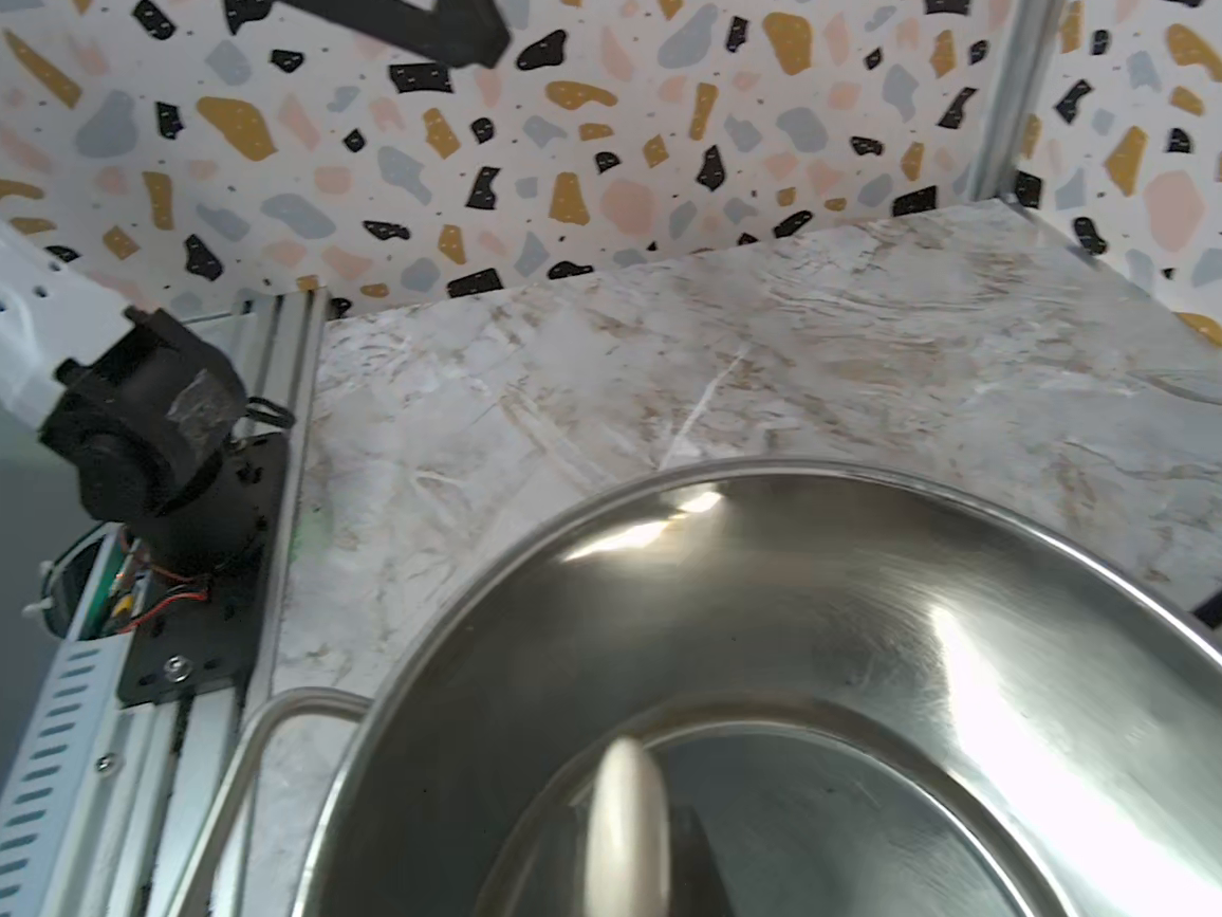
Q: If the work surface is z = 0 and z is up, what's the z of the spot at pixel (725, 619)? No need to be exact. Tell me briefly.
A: It's 11cm up.
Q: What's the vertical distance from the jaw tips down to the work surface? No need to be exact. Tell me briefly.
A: The tips are 25cm up.
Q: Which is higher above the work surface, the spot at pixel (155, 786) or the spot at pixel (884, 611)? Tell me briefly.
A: The spot at pixel (884, 611) is higher.
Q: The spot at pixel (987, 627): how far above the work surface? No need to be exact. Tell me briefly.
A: It's 12cm up.
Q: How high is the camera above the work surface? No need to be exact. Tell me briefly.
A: The camera is at 35cm.
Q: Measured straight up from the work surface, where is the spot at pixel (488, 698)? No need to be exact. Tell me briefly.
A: Its height is 14cm.
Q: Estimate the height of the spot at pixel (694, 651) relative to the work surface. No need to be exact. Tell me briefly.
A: Its height is 10cm.
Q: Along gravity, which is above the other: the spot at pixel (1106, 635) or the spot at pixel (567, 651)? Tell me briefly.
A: It's the spot at pixel (1106, 635).
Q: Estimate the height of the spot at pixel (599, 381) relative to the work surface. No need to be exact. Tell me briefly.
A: Its height is 0cm.
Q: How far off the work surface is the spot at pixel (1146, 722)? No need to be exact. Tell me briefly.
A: Its height is 13cm.
